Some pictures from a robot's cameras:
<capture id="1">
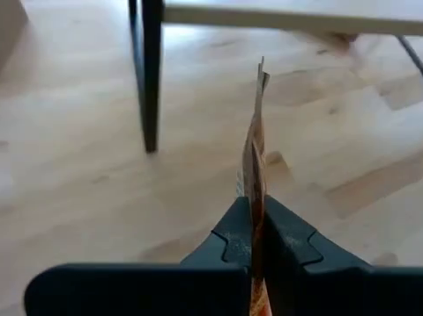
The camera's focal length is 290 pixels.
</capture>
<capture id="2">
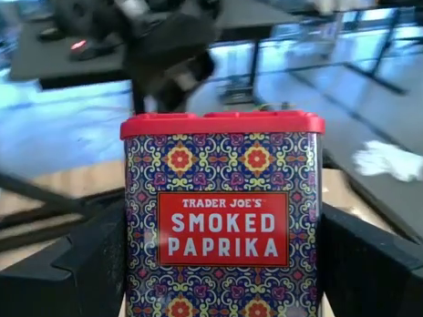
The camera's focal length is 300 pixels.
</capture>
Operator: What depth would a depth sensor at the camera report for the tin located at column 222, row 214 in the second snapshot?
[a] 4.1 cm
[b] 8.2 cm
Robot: [b]
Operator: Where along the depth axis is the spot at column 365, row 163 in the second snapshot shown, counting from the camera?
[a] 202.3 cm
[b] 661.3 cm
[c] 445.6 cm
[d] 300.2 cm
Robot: [a]
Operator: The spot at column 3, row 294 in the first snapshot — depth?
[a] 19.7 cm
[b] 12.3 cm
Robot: [a]
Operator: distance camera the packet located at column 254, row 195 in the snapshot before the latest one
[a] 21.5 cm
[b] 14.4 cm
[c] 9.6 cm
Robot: [c]
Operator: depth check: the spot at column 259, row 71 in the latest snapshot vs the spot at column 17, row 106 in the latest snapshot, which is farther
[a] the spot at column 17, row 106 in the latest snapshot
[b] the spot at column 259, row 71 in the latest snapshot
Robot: [b]
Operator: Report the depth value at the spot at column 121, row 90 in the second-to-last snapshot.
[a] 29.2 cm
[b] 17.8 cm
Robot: [a]
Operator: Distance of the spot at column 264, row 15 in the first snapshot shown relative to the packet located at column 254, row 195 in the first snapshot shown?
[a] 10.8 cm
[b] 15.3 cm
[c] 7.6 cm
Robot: [a]
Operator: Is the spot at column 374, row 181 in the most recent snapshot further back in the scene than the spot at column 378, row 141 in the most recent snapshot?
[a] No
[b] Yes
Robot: [a]
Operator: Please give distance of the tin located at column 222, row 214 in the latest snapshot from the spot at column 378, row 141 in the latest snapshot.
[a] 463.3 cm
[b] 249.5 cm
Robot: [b]
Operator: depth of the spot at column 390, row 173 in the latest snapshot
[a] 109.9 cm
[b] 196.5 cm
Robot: [b]
